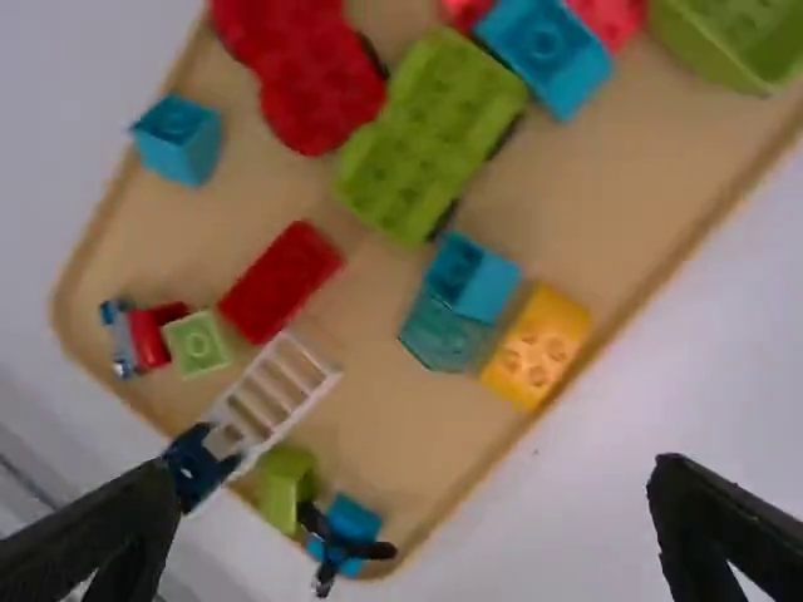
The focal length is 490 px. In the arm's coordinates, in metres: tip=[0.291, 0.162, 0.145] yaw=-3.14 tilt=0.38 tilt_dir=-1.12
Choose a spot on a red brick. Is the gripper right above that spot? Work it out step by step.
Red brick: at (279, 281)
Going straight down, the gripper lands at: (468, 336)
Gap right in the image ~ -0.099 m
Gap up in the image ~ 0.028 m
Image right, in the arm's axes = (cos(yaw), sin(yaw)) = (cos(-3.14), sin(-3.14)) = (-1.000, -0.002)
Image up, in the arm's axes = (-sin(yaw), cos(yaw)) = (0.002, -1.000)
Move = gap right * image right + gap up * image up = -0.099 * (-1.000, -0.002) + 0.028 * (0.002, -1.000) = (0.099, -0.028) m
Goal = tip + move = (0.291, 0.162) + (0.099, -0.028) = (0.390, 0.134) m
Distance to move = sqrt(0.099**2 + (-0.028)**2) = 0.103 m
Lined up (within 0.02 m)? 0.103 >= 0.02, so no
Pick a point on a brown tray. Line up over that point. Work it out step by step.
Brown tray: at (388, 427)
Going straight down, the gripper lands at: (468, 336)
Gap right in the image ~ -0.047 m
Gap up in the image ~ -0.058 m
Image right, in the arm's axes = (cos(yaw), sin(yaw)) = (cos(-3.14), sin(-3.14)) = (-1.000, -0.002)
Image up, in the arm's axes = (-sin(yaw), cos(yaw)) = (0.002, -1.000)
Move = gap right * image right + gap up * image up = -0.047 * (-1.000, -0.002) + (-0.058) * (0.002, -1.000) = (0.047, 0.058) m
Goal = tip + move = (0.291, 0.162) + (0.047, 0.058) = (0.338, 0.220) m
Distance to move = sqrt(0.047**2 + 0.058**2) = 0.075 m
Already lined up (within 0.02 m)? 0.075 >= 0.02, so no
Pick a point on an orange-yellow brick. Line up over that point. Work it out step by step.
Orange-yellow brick: at (536, 348)
Going straight down, the gripper lands at: (468, 336)
Gap right in the image ~ 0.034 m
Gap up in the image ~ -0.004 m
Image right, in the arm's axes = (cos(yaw), sin(yaw)) = (cos(-3.14), sin(-3.14)) = (-1.000, -0.002)
Image up, in the arm's axes = (-sin(yaw), cos(yaw)) = (0.002, -1.000)
Move = gap right * image right + gap up * image up = 0.034 * (-1.000, -0.002) + (-0.004) * (0.002, -1.000) = (-0.034, 0.004) m
Goal = tip + move = (0.291, 0.162) + (-0.034, 0.004) = (0.257, 0.166) m
Distance to move = sqrt((-0.034)**2 + 0.004**2) = 0.034 m
Already lined up (within 0.02 m)? 0.034 >= 0.02, so no
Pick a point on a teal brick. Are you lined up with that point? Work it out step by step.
Teal brick: at (462, 294)
Going straight down, the gripper lands at: (468, 336)
Gap right in the image ~ -0.001 m
Gap up in the image ~ 0.024 m
Image right, in the arm's axes = (cos(yaw), sin(yaw)) = (cos(-3.14), sin(-3.14)) = (-1.000, -0.002)
Image up, in the arm's axes = (-sin(yaw), cos(yaw)) = (0.002, -1.000)
Move = gap right * image right + gap up * image up = -0.001 * (-1.000, -0.002) + 0.024 * (0.002, -1.000) = (0.001, -0.024) m
Goal = tip + move = (0.291, 0.162) + (0.001, -0.024) = (0.292, 0.138) m
Distance to move = sqrt(0.001**2 + (-0.024)**2) = 0.024 m
Lined up (within 0.02 m)? 0.024 >= 0.02, so no
